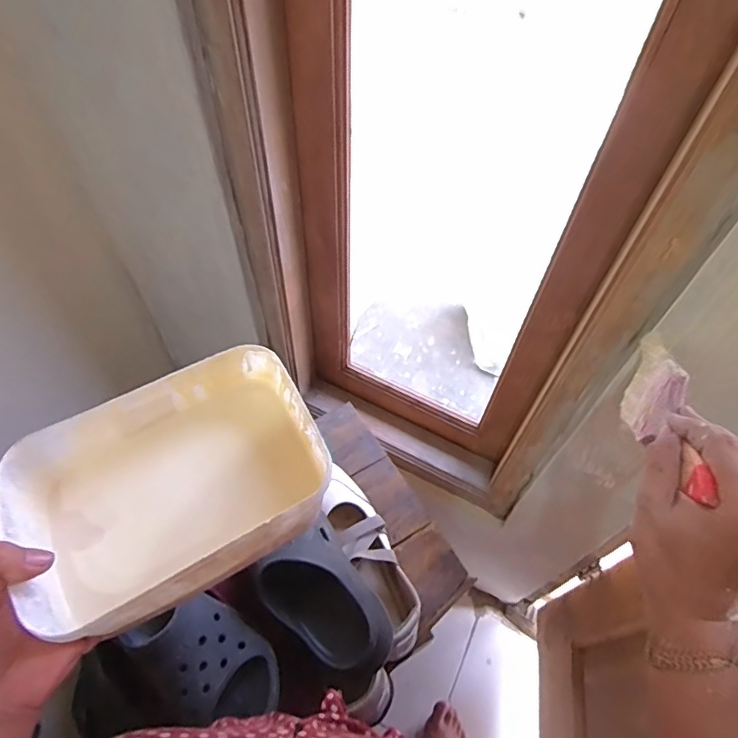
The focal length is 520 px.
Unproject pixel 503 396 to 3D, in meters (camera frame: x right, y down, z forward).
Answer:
(0.198, 0.040, 0.770)

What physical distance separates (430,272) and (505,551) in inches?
35.21

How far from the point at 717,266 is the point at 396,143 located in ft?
4.149

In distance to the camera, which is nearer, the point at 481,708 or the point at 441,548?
the point at 441,548

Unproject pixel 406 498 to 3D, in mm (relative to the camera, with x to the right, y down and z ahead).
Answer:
(52, 184, 743)

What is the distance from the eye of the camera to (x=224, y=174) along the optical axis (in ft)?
1.975

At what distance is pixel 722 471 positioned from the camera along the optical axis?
0.317 m

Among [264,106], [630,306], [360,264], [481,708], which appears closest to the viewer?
[630,306]

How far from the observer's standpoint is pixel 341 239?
2.428ft

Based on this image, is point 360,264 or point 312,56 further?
point 360,264

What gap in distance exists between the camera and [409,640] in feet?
1.995

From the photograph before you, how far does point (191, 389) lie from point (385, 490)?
404 millimetres

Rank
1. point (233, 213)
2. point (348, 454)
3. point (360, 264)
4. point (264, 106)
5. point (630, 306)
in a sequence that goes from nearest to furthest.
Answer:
point (630, 306)
point (264, 106)
point (233, 213)
point (348, 454)
point (360, 264)

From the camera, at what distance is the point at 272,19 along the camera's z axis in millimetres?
487

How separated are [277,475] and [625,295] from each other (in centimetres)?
34.3

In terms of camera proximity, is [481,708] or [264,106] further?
[481,708]

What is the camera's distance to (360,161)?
151.4 cm

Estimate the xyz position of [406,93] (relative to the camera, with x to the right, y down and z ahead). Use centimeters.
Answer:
(10.4, -76.4, 141.8)

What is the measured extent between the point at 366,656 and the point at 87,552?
312mm

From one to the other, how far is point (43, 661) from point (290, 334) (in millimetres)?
561

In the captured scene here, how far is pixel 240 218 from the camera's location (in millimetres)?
643

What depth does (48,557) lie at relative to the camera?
0.989 feet

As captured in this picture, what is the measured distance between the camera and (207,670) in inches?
20.01
